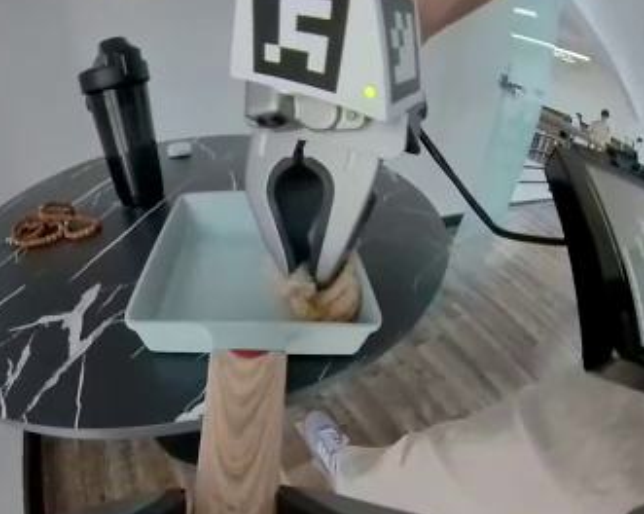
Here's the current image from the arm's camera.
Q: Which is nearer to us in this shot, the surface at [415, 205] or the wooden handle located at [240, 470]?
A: Pretty sure it's the wooden handle located at [240, 470].
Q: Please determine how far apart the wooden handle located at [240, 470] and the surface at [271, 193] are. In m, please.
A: Roughly 0.184 m in a straight line.
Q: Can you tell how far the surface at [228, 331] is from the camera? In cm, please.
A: Around 15.4 cm.
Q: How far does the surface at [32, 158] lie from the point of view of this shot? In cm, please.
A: That's 62.8 cm.
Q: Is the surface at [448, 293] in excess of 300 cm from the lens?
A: no
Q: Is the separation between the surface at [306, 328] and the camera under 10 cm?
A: no
